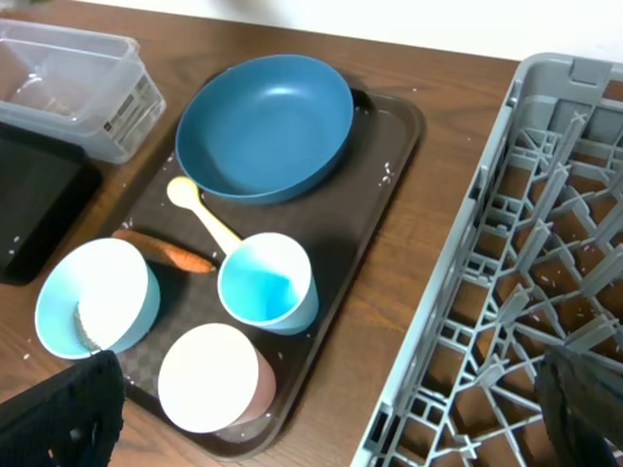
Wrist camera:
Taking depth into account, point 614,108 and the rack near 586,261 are fourteen centimetres apart.
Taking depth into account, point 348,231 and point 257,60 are twenty-four centimetres apart.
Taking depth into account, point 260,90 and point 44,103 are thirty-six centimetres apart.
